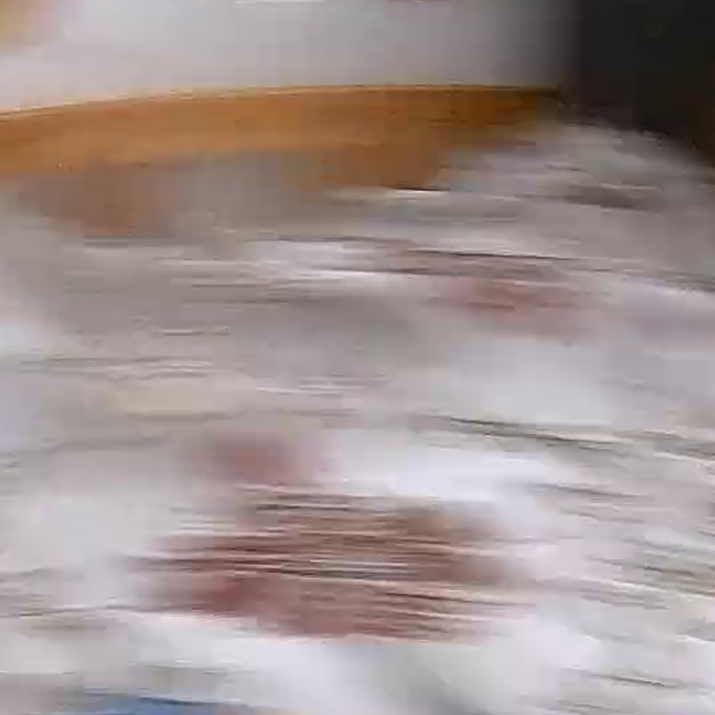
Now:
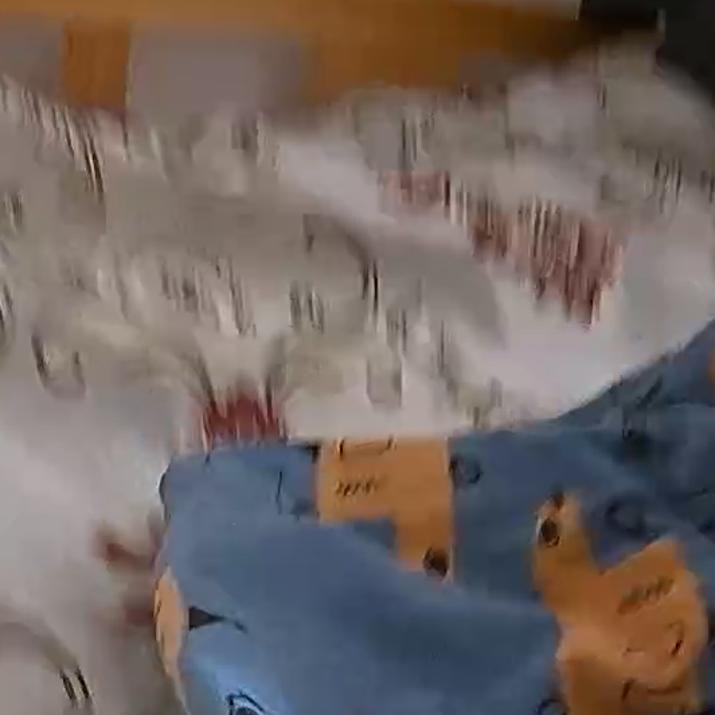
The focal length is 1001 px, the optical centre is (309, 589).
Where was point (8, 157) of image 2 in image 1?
[58, 274]
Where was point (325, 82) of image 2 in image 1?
[330, 186]
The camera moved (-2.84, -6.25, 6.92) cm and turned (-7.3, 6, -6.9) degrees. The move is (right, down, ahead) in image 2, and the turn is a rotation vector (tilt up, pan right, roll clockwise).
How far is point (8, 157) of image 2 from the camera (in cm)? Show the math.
In image 1: (58, 274)
Lens distortion: too large to triangulate
Estimated depth ≈ 44.7 cm
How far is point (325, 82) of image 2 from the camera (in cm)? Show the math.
In image 1: (330, 186)
Lens distortion: too large to triangulate
Estimated depth ≈ 68.8 cm
